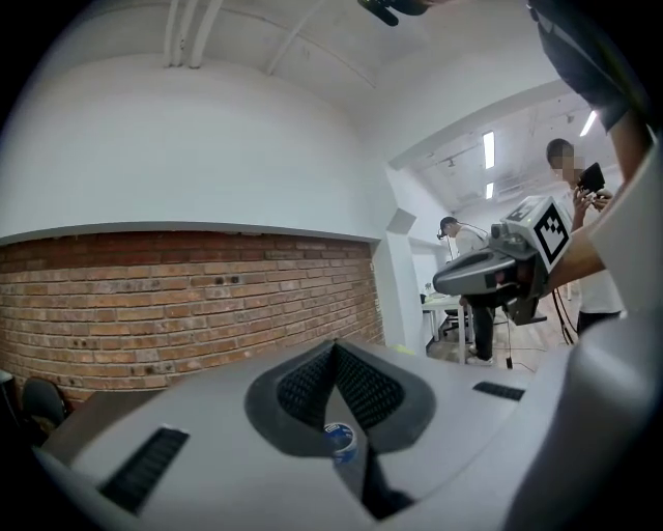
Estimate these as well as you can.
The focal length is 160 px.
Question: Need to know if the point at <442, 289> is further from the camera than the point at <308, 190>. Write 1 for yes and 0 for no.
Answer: 0

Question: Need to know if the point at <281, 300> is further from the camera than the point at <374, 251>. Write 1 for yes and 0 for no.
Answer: 0

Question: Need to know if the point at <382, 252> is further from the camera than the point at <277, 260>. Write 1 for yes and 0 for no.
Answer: 1

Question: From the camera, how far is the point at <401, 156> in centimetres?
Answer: 121 centimetres

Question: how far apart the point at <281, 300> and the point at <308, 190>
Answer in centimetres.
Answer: 66 centimetres

